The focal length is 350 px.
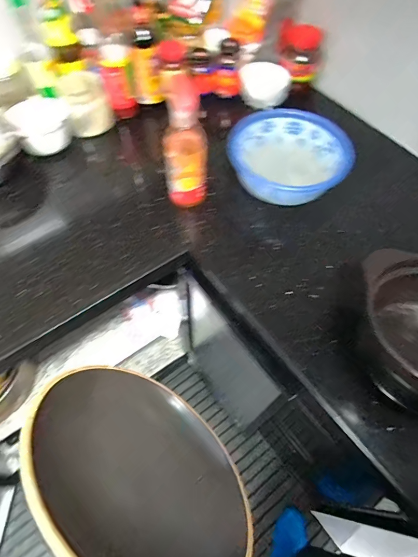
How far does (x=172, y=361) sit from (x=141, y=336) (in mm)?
273

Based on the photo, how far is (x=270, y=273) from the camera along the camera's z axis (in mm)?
670

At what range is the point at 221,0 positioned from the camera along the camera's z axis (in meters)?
0.843

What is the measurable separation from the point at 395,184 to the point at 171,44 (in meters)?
0.631

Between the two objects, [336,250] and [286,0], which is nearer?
[336,250]

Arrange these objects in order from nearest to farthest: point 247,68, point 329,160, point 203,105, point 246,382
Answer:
point 329,160 < point 247,68 < point 203,105 < point 246,382

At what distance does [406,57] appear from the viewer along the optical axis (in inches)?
36.66

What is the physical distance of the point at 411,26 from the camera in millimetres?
790

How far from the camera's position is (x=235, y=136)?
2.560 feet

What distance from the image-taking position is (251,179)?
69.9 centimetres

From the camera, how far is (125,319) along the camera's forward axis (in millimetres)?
1013

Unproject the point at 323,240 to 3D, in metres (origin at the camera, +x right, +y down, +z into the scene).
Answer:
(0.228, -0.075, 0.702)

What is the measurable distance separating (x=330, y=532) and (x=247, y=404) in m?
0.420

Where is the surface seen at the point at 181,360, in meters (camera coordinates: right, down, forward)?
(-0.097, 0.294, 1.259)

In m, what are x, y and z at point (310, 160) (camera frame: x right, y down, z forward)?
(0.222, -0.259, 0.773)

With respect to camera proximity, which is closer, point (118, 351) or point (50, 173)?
point (50, 173)

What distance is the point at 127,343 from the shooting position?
3.343 feet

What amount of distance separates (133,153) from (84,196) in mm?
179

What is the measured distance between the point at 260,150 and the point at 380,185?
0.359 metres

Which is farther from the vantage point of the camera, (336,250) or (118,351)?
(118,351)

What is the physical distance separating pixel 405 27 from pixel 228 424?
47.23 inches

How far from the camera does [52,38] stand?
2.456ft

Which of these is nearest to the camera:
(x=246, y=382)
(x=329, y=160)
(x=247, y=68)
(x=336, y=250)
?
(x=336, y=250)
